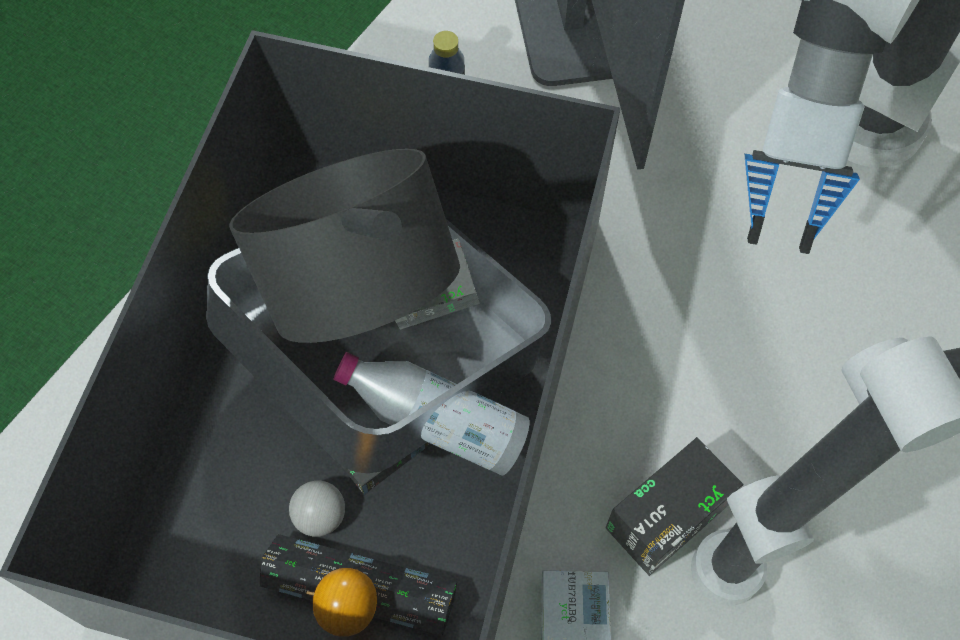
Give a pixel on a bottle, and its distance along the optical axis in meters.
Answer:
(451, 423), 1.029 meters

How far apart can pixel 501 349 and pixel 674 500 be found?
0.809 feet

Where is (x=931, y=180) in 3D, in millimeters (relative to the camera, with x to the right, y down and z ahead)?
(557, -172, 1320)

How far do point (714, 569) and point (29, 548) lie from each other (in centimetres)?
63.7

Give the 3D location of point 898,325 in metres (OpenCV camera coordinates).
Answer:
(0.481, 0.006, 1.229)

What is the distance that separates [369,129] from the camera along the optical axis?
123.5 cm

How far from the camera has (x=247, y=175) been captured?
121.2 centimetres

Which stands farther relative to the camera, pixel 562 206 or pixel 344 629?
pixel 562 206

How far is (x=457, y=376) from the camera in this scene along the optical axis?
1126 mm

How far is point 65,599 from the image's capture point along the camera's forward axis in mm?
904

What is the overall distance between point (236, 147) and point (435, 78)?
0.230m

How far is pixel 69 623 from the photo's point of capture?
1.076 m

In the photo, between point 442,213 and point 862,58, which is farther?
point 442,213

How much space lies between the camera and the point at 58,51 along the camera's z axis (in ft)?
7.925

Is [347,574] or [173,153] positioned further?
[173,153]

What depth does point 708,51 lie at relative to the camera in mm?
1411

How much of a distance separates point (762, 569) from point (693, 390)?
216mm

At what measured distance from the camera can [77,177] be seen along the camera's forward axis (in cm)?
226.2
